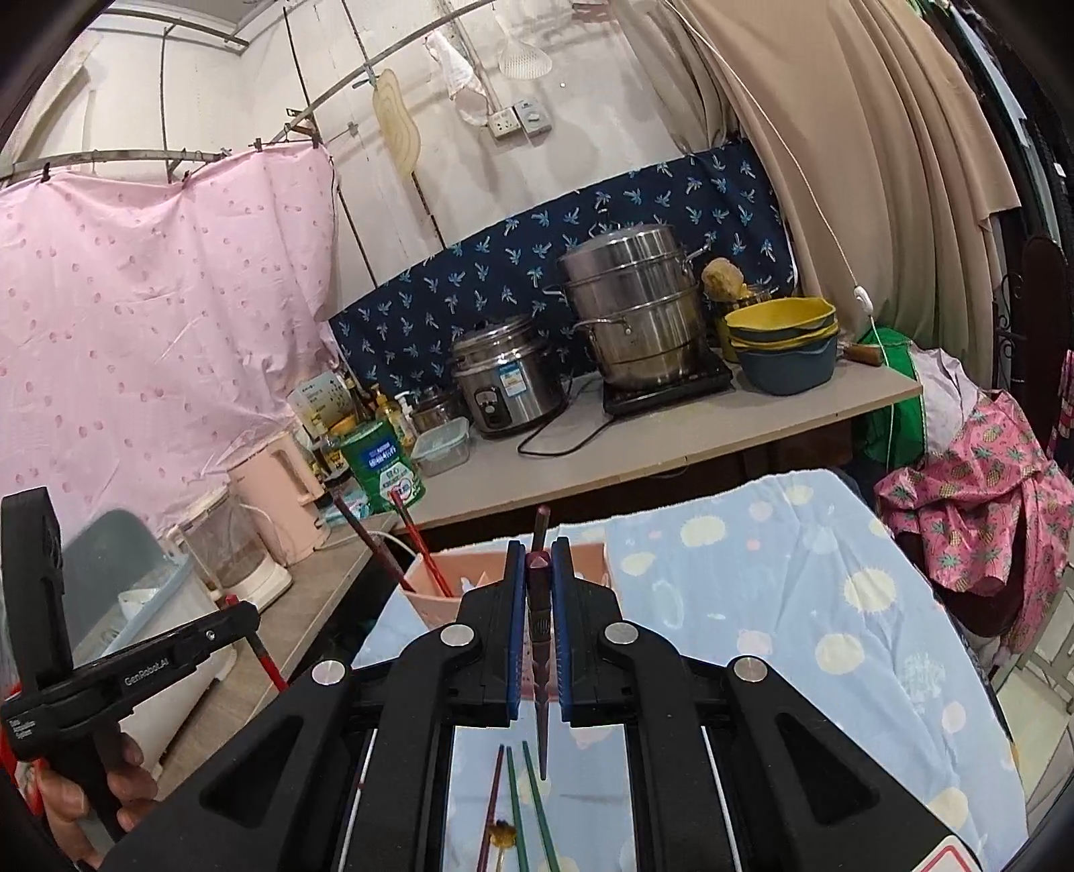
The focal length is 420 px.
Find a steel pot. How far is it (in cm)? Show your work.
Pixel: (501, 364)
Edges: (489, 326), (523, 429)
Span in the image = √((523 − 489)² + (429 − 326)²) = 108 px
Actual span ≈ 25.6 cm
Distance = focal length × actual span / span in the image = 420 × 25.6 / 108 = 99.6 cm
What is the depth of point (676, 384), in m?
0.805
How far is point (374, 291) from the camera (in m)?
1.176
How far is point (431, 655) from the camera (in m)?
0.069
